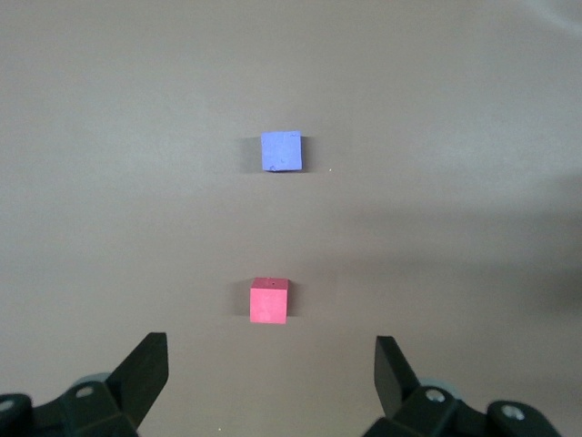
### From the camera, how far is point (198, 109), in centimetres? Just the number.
59.7

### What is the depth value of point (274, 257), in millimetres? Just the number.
630

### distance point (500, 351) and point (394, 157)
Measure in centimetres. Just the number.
41.3

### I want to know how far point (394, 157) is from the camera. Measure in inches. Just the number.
23.8

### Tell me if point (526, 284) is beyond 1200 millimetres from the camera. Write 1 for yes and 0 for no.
0

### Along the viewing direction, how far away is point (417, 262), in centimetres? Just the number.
62.9

